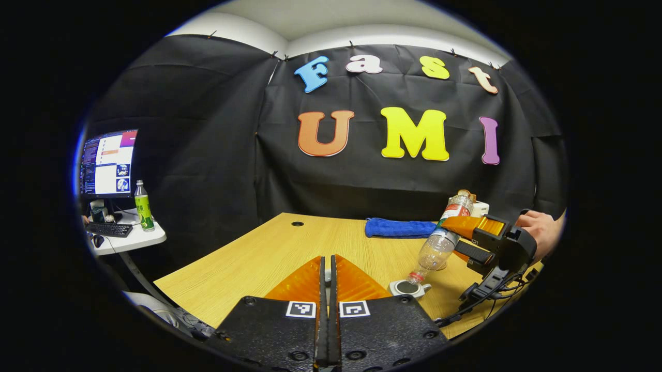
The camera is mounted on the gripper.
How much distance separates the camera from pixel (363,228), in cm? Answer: approximately 65.8 centimeters
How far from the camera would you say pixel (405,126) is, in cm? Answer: approximately 68.9 centimeters
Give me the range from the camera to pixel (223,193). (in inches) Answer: approximately 28.3 inches
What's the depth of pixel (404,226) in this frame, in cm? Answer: approximately 60.8 centimeters
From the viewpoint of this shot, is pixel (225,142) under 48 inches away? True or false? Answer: true
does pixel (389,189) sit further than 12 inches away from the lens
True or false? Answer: true
